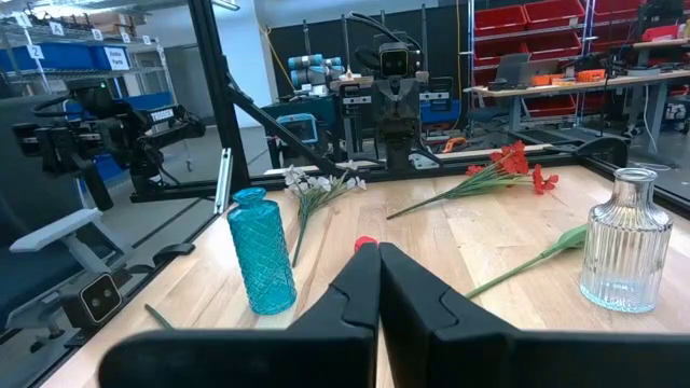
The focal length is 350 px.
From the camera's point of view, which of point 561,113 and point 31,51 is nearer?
point 31,51

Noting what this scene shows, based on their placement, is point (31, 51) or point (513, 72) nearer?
point (31, 51)

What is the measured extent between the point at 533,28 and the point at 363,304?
432.9 centimetres

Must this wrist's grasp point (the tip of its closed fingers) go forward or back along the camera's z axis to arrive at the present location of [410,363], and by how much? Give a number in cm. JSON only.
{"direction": "back", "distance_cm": 4.0}

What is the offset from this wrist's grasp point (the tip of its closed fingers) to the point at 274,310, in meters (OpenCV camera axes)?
(-0.088, 0.107, 0.264)

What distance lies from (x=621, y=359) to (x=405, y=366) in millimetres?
46

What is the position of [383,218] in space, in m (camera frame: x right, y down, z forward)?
(0.062, 0.037, 0.570)

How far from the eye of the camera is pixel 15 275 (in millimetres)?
824

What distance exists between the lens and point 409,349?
70 mm

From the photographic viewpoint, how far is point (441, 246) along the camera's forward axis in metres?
0.46

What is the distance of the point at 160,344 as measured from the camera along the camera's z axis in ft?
0.11

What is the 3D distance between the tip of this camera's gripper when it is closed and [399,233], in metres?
0.41

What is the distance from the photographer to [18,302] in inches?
32.22

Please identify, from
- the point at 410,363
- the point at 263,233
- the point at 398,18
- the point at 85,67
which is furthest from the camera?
the point at 398,18

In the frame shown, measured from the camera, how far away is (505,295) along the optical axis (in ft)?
1.16

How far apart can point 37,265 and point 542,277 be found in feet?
3.65

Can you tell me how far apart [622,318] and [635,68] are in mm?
3389

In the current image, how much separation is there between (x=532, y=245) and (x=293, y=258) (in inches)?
12.36

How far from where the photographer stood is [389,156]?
742 millimetres

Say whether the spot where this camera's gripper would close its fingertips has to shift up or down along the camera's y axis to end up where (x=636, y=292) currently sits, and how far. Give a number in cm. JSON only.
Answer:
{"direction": "down", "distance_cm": 6.9}

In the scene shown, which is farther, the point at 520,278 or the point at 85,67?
the point at 85,67

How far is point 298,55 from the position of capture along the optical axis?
4.39 m

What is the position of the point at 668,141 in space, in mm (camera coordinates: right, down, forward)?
(2976, -496, 3140)

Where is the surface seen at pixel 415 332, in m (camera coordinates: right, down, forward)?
(0.013, 0.026, 0.065)

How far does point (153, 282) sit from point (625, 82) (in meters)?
3.15

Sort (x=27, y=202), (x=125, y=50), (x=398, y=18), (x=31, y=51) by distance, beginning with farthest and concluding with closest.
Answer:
(x=398, y=18) → (x=125, y=50) → (x=31, y=51) → (x=27, y=202)

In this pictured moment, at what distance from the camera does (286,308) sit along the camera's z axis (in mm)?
379
